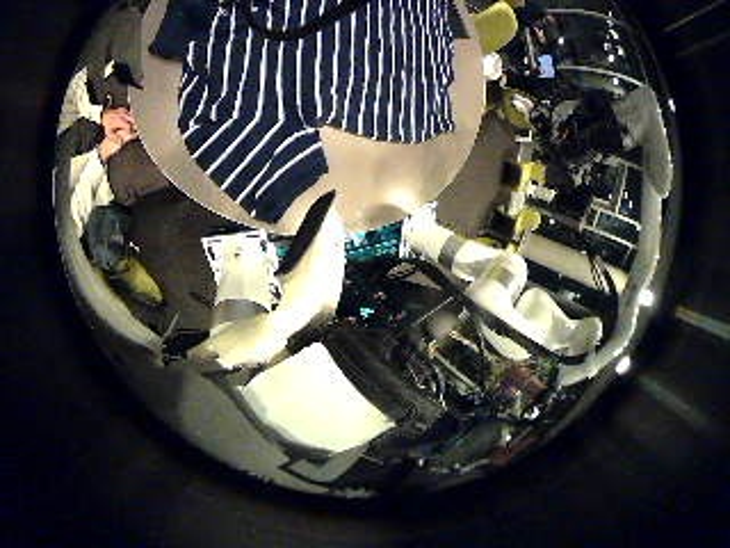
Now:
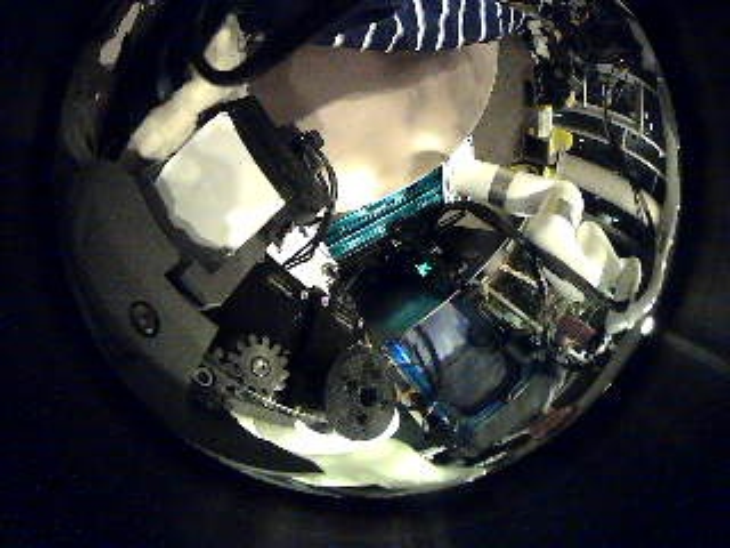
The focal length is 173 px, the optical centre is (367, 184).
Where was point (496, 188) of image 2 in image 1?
[446, 251]
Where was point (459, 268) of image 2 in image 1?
[398, 314]
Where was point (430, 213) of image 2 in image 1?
[383, 263]
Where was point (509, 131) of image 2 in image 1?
[478, 206]
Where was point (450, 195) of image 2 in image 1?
[405, 250]
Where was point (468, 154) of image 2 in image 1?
[429, 217]
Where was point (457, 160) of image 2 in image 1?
[417, 221]
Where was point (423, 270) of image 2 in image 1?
[365, 313]
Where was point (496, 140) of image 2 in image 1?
[463, 212]
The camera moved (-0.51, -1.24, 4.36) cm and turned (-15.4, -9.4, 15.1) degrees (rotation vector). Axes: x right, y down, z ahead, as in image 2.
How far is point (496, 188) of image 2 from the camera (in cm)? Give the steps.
In image 1: (446, 251)
Lens distortion: too large to triangulate
Depth ≈ 31.3 cm
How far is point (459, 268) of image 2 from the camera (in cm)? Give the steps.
In image 1: (398, 314)
Lens distortion: too large to triangulate
Depth ≈ 25.8 cm
